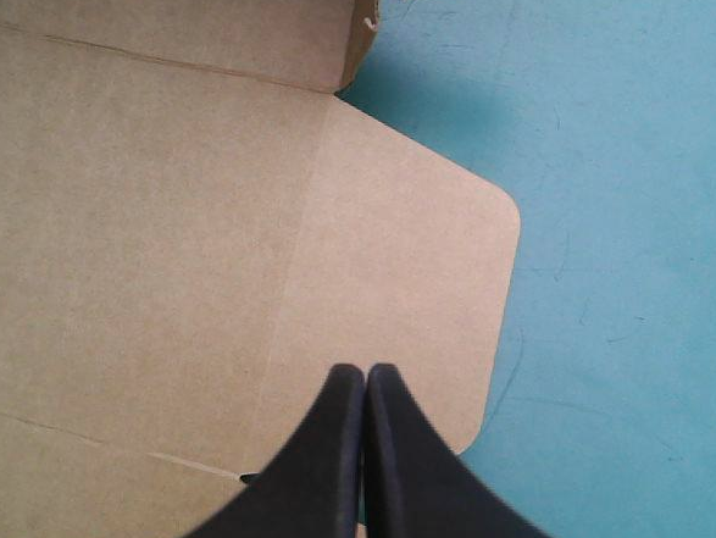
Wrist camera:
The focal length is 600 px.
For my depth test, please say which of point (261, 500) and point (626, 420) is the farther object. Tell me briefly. Between point (626, 420) and point (261, 500), the one that lies farther from the camera is point (626, 420).
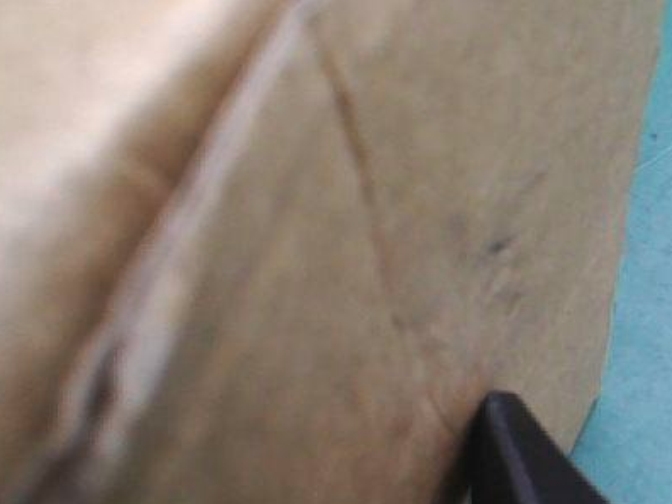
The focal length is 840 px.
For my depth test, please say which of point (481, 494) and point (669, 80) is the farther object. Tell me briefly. Between point (669, 80) and point (481, 494), the one that lies farther from the camera is point (669, 80).
